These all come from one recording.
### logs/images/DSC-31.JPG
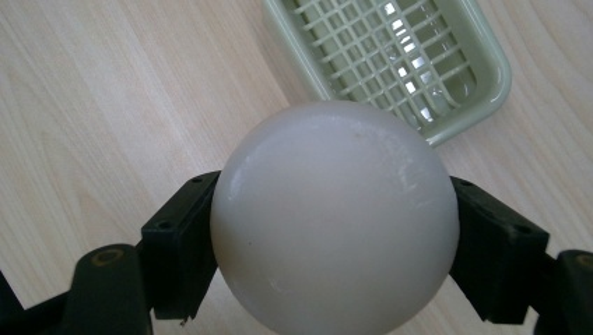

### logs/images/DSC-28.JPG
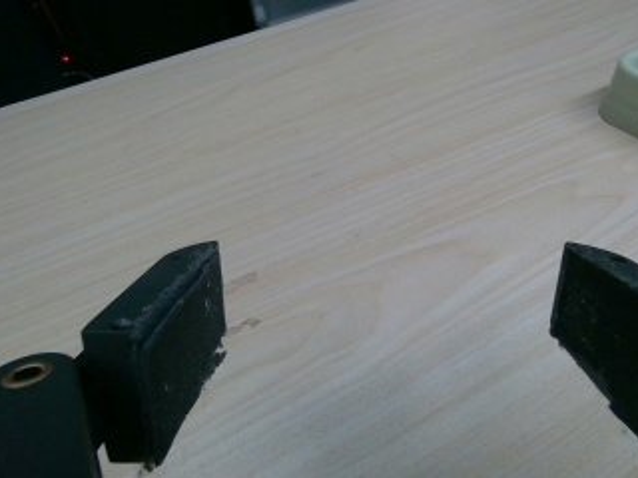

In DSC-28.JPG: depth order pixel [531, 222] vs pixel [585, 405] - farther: Pixel [531, 222]
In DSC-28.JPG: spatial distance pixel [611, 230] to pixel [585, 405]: 4 in
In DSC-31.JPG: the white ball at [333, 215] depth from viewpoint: 3 in
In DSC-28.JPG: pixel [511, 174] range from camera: 9 in
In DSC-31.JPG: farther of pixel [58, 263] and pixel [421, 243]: Pixel [58, 263]
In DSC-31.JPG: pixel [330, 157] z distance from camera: 3 in
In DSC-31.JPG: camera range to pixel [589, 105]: 7 in
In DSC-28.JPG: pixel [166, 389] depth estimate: 3 in
